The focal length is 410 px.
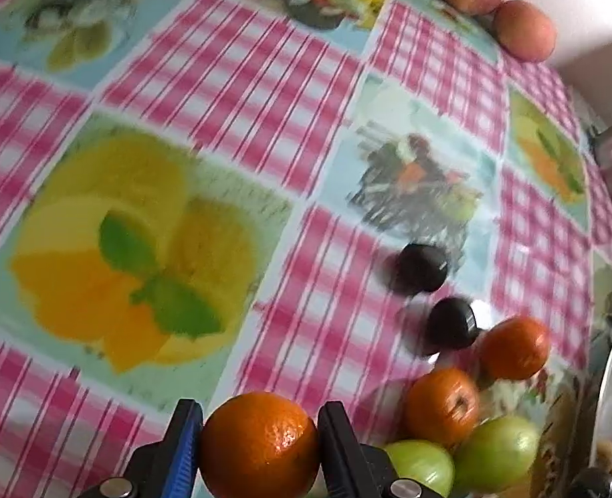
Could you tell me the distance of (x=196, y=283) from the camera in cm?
17.0

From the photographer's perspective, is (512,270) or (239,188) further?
(512,270)

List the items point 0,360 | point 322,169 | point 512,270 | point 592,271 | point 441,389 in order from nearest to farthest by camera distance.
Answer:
point 0,360 → point 441,389 → point 322,169 → point 512,270 → point 592,271

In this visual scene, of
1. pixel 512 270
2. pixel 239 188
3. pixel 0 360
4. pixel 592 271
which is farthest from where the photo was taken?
pixel 592 271

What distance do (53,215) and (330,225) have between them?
0.432ft

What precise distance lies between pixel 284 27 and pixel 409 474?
0.865 feet

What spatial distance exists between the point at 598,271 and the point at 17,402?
0.41 meters

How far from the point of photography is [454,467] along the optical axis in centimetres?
16.7

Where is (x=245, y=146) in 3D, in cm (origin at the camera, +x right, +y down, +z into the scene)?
(-2.9, -5.2, 20.3)

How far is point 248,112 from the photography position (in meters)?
0.21

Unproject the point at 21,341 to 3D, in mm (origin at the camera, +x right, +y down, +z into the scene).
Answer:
(-114, 34, 133)

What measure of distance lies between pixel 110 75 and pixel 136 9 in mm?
63

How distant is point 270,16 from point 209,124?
109 millimetres

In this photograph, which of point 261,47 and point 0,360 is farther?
point 261,47

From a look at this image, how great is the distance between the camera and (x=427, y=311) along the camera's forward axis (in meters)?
0.21

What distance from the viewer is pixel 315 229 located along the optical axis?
0.20m

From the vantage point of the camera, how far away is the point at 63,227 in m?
0.16

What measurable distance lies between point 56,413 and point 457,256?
0.22 metres

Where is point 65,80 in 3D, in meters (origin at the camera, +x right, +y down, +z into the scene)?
(-0.124, -0.095, 0.181)

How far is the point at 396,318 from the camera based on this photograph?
0.20 metres

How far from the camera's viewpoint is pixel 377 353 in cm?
19.0

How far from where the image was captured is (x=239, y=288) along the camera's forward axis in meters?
0.18

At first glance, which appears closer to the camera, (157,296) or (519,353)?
(157,296)
